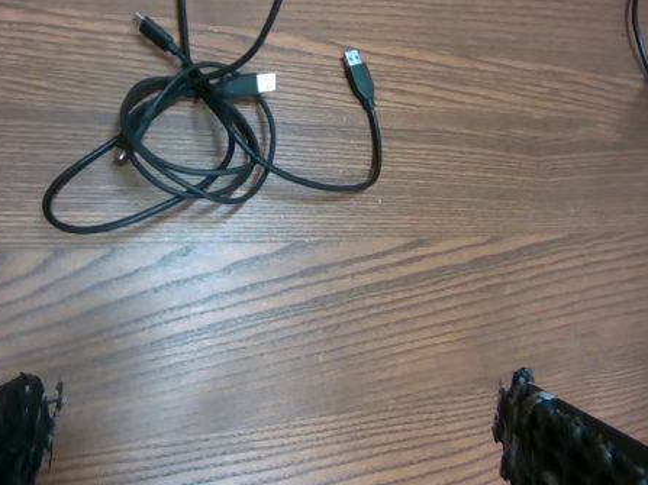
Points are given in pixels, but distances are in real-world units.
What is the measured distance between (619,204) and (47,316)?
1.627ft

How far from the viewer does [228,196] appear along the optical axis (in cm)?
32.4

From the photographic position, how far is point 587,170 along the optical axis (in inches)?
18.19

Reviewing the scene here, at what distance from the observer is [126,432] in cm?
27.5

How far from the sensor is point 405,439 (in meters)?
0.346

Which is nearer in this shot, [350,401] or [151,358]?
[151,358]

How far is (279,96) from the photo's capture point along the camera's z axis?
0.349 meters

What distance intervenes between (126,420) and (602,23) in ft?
1.877

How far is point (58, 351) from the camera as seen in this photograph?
0.875 ft

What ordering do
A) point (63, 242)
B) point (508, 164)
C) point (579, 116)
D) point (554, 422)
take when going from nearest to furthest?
point (554, 422) → point (63, 242) → point (508, 164) → point (579, 116)

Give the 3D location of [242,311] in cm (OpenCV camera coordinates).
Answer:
(-5.5, 4.7, 31.4)

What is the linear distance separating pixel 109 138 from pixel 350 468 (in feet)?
0.904

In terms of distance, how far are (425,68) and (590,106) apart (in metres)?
0.187

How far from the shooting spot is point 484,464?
0.369 meters

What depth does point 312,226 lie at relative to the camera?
343 mm

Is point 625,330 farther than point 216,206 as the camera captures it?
Yes

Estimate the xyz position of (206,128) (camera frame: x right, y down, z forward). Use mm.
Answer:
(-83, -80, 323)

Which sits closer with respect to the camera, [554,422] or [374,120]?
[554,422]

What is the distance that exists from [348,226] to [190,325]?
0.443ft

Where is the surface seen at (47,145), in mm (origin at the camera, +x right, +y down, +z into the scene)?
(-174, -61, 280)

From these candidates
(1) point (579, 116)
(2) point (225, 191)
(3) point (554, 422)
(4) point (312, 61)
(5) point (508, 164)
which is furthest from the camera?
(1) point (579, 116)

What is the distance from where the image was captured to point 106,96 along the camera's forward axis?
299mm

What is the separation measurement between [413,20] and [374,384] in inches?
11.94
